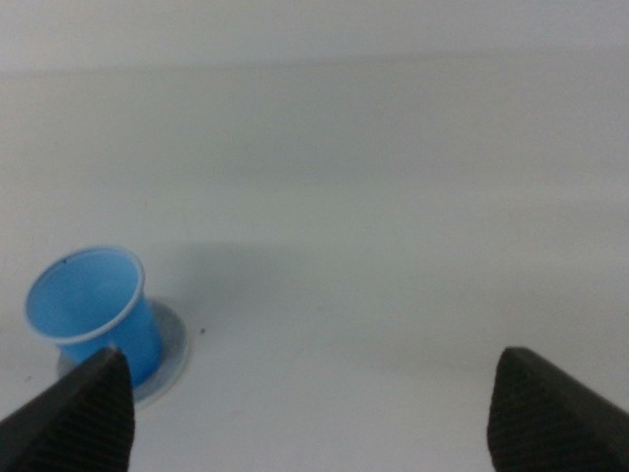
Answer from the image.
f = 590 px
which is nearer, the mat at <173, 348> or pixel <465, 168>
the mat at <173, 348>
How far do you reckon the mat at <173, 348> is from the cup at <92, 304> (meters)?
0.061 meters
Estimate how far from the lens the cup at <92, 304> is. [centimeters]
36.7 centimeters
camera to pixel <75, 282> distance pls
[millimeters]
357 millimeters
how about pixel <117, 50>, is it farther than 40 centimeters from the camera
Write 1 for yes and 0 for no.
1
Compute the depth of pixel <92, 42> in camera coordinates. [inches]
25.0 inches
